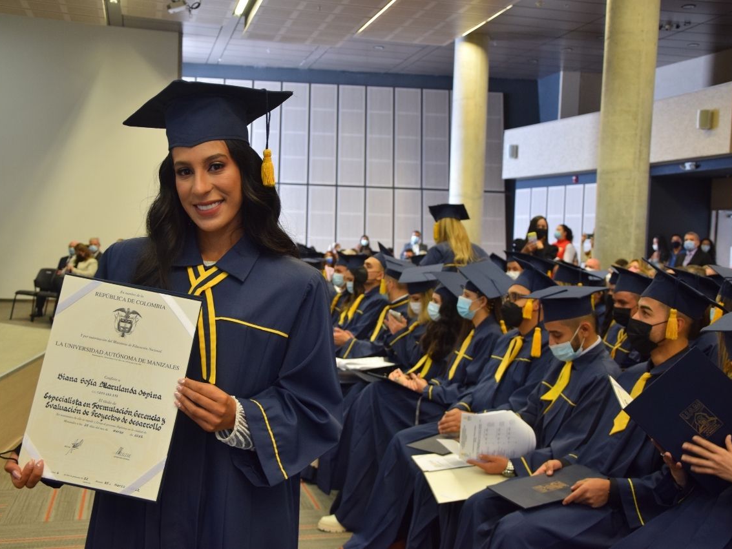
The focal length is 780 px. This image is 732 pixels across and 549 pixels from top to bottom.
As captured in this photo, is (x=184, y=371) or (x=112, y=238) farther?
(x=112, y=238)

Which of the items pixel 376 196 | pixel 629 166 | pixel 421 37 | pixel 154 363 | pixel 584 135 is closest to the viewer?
pixel 154 363

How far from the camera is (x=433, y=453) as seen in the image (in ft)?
12.8

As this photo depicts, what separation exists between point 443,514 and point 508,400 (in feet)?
2.83

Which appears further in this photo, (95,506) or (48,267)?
(48,267)

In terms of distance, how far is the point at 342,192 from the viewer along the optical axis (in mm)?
22133

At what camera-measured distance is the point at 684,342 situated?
353 cm

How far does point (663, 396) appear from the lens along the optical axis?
2.51m

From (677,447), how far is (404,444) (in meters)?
1.95

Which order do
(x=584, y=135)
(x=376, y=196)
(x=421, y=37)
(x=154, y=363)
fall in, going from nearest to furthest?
(x=154, y=363) → (x=421, y=37) → (x=584, y=135) → (x=376, y=196)

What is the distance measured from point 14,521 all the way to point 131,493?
3.54m

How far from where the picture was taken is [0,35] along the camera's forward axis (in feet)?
47.0

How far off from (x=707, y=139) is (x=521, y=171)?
6.57 metres

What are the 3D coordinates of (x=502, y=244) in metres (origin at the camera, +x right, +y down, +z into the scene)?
(4.00, -0.88, 22.79)

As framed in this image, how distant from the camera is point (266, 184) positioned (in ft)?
6.05

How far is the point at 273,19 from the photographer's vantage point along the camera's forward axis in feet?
43.8

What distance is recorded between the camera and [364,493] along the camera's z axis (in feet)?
15.7

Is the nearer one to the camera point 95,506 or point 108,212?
point 95,506

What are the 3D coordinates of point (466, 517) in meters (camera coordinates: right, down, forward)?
(0.43, 1.03, 3.32)

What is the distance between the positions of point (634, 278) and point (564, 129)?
14.2 meters

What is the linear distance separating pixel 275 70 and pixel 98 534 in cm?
2098

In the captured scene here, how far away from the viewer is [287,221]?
2.35m

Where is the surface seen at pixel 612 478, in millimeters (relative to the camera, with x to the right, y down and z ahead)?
(967, 801, 3055)
